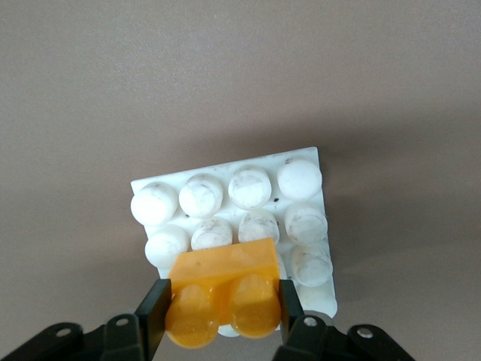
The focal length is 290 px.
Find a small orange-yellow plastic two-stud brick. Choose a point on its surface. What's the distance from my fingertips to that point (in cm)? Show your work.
Where the fingertips would meet: pixel (224, 294), depth ≈ 16.4 cm
Small orange-yellow plastic two-stud brick: pixel (226, 285), depth ≈ 15.6 cm
Ahead = object depth − fingertip depth = 15.6 − 16.4 = -0.8 cm
Right of the fingertips ≈ 0.2 cm
Down from the fingertips ≈ -0.8 cm
Distance = √(ahead² + right² + down²) = √((-0.8)² + 0.2² + (-0.8)²) = 1.1 cm
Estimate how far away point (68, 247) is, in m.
0.220
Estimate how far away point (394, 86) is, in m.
0.186
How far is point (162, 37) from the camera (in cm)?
17.9
